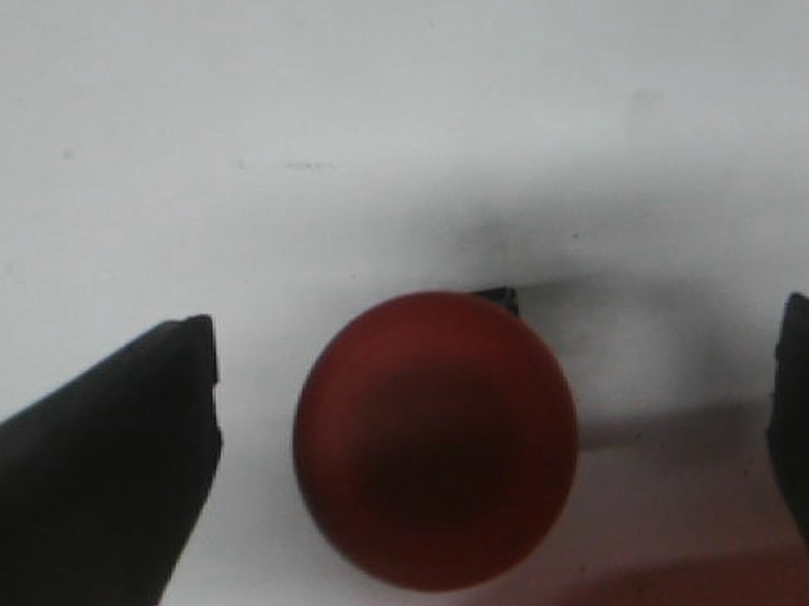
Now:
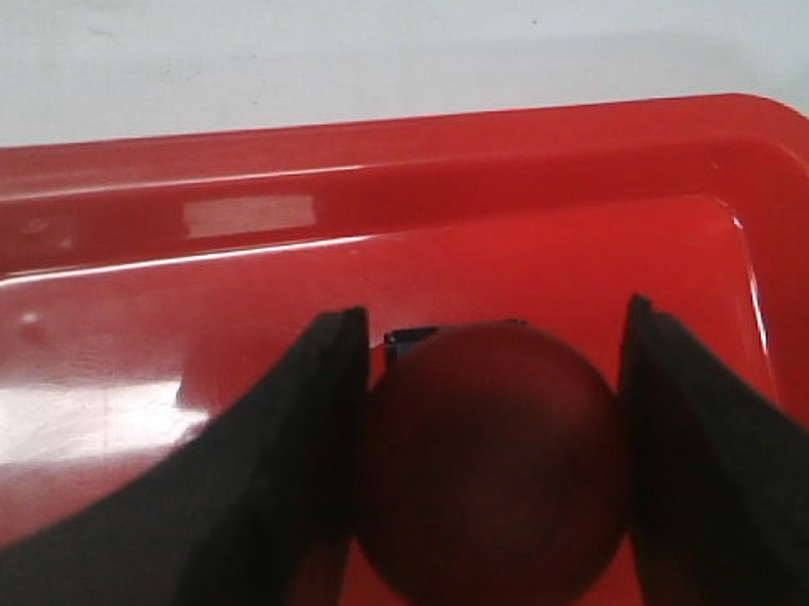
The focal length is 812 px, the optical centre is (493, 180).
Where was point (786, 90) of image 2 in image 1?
out of view
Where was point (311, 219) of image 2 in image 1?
out of view
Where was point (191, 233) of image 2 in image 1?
out of view
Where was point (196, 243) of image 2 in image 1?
out of view
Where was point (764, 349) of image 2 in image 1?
out of view
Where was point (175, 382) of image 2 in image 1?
out of view
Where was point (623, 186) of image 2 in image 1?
out of view
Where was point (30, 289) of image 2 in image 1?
out of view
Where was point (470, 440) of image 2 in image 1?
moved
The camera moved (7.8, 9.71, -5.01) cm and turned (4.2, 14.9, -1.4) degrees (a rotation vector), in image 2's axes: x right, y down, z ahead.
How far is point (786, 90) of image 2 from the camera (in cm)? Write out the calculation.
In image 1: out of view, so can't triangulate
Depth by eye ≈ 28.3 cm
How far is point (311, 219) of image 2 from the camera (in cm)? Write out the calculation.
In image 1: out of view, so can't triangulate
Depth by eye ≈ 22.2 cm
